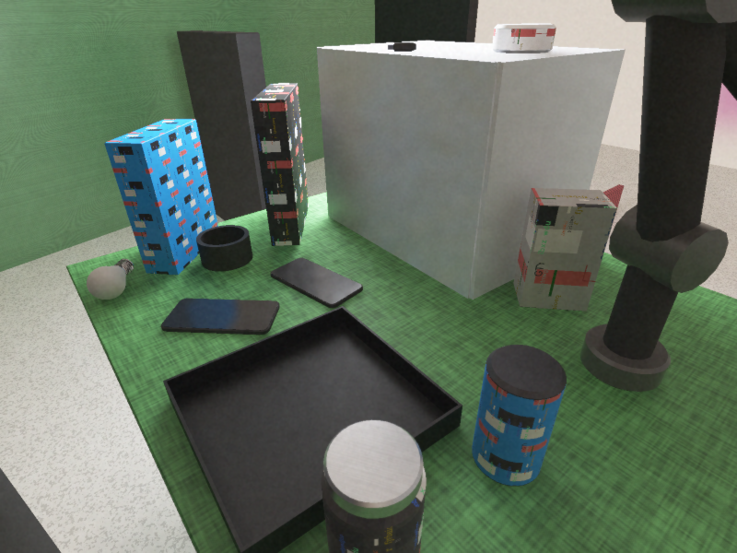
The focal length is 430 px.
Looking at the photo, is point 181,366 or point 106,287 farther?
point 106,287

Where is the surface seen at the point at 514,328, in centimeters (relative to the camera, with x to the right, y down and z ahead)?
(20.6, 7.3, 61.2)

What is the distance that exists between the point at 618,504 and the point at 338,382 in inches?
11.91

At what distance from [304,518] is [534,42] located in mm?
640

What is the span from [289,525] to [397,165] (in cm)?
53.9

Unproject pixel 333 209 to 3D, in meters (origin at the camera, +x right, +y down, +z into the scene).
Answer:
(-0.077, -0.144, 0.937)

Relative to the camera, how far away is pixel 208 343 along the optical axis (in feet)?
1.948

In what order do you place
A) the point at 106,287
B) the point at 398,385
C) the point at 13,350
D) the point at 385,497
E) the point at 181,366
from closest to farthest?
the point at 385,497 → the point at 398,385 → the point at 181,366 → the point at 106,287 → the point at 13,350

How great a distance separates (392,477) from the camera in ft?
0.889

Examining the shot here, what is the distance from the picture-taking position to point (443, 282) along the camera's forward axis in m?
0.713

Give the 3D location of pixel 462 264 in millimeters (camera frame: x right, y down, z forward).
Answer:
(144, -18, 662)

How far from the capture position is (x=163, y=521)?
3.916 ft

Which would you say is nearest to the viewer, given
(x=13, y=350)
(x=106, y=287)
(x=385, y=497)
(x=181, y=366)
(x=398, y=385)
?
(x=385, y=497)

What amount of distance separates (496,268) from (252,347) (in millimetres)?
383

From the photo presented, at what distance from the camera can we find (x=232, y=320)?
0.624m

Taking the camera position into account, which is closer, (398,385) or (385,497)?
(385,497)

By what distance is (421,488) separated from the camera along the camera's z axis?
28.3cm

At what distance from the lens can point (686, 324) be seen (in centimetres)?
61.3

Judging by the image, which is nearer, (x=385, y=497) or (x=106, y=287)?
(x=385, y=497)

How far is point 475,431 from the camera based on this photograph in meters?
0.418

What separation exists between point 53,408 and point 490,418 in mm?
1727

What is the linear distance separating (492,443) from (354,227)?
0.576 m

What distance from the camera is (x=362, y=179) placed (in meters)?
0.809
